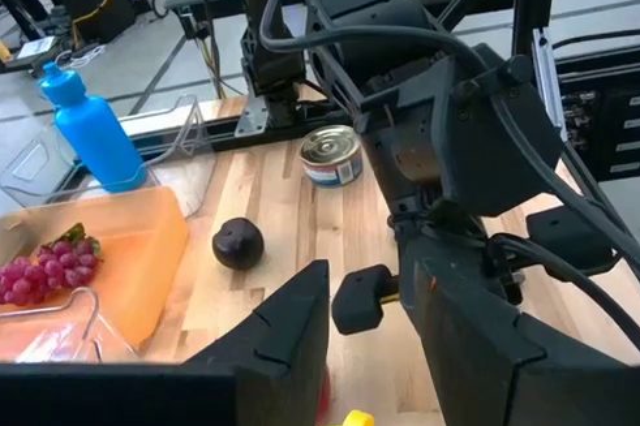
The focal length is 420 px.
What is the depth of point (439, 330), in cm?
8.8
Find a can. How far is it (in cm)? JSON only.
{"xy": [330, 146], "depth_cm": 56.6}
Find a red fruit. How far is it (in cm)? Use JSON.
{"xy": [61, 248], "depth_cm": 51.5}
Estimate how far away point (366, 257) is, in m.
0.469
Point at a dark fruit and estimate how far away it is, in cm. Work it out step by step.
Location: (237, 244)
Endpoints: (221, 262), (256, 227)
Size in pixels = sqrt((256 - 221)**2 + (262 - 227)**2) = 49 px
Real size ~ 5.4 cm
Distance from the camera = focal length * real size / size in pixels = 420 * 5.4 / 49 = 46.3 cm
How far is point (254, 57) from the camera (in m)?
0.566
